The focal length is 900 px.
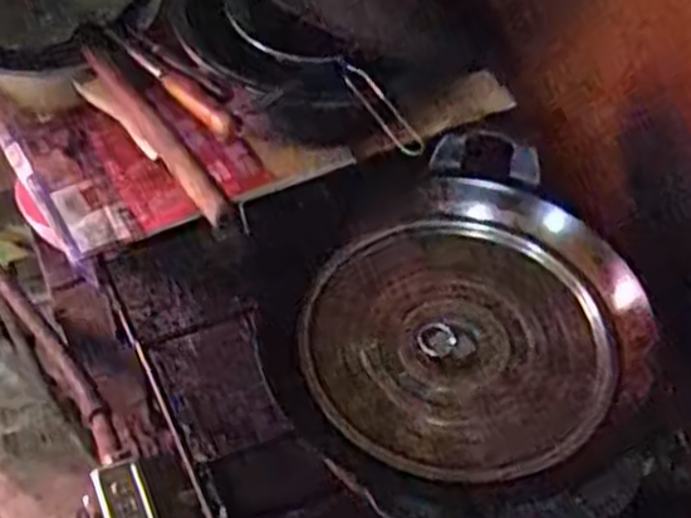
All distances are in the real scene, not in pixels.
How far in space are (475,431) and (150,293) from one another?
0.453 m

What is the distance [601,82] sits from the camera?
900mm

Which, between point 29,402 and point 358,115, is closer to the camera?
point 358,115

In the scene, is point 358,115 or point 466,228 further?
point 358,115

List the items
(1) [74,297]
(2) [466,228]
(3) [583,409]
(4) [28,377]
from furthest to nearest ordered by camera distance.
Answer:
(4) [28,377] → (1) [74,297] → (2) [466,228] → (3) [583,409]

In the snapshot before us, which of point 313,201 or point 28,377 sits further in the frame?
point 28,377

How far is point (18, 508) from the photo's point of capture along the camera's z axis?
1.483 metres

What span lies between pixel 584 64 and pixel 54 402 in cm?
103.7

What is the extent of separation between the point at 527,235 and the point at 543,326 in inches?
3.37

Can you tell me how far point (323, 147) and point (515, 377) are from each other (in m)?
0.325

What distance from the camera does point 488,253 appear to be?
825 millimetres

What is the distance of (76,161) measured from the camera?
936 mm

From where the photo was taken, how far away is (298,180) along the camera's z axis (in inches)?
36.19

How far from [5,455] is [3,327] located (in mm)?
256

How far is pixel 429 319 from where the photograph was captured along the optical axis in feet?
2.636

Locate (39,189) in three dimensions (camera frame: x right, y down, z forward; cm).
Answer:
(-30.8, -7.0, 89.9)

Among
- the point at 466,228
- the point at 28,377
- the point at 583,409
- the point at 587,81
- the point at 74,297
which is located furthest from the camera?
the point at 28,377

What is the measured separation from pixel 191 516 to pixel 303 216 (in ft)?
1.247

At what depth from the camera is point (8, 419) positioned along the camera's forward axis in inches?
59.83

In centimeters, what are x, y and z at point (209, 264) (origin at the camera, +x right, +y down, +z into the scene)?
(-15.8, 0.6, 104.2)

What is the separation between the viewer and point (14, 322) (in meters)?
1.448

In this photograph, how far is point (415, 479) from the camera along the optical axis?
726mm

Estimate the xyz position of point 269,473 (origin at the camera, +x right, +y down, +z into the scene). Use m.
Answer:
(-0.068, 0.192, 0.801)
